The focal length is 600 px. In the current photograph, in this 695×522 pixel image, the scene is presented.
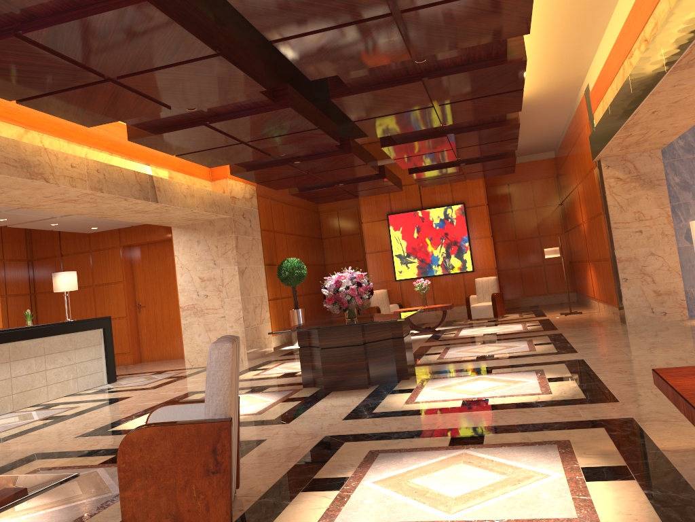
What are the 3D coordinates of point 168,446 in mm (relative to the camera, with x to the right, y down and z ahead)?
(-887, 1037, 2984)

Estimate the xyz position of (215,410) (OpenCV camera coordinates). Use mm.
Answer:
(-682, 897, 3107)

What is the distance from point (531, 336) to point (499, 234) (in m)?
7.56

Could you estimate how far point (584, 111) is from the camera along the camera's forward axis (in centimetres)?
1069

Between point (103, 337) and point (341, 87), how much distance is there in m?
6.43

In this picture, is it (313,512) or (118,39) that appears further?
(118,39)

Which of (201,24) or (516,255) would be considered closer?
(201,24)

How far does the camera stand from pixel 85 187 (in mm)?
7494

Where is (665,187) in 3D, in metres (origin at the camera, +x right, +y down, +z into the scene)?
(5.09, -0.79, 9.62)

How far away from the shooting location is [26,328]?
28.5 ft

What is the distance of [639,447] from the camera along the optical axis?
360 cm

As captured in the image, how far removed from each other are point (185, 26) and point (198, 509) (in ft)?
11.4

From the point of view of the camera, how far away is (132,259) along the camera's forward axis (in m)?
13.9

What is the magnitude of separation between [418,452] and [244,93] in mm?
3997

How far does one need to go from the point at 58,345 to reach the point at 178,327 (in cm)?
426

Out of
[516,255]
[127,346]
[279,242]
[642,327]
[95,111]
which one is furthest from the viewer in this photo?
[516,255]

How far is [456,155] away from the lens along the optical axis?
1112 cm

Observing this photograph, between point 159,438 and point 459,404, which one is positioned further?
point 459,404

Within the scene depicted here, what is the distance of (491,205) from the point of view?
670 inches

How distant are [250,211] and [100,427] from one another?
6561 millimetres

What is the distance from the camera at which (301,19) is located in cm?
473

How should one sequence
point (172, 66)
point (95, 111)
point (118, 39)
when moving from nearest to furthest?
point (118, 39) < point (172, 66) < point (95, 111)

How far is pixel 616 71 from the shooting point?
7.80 m
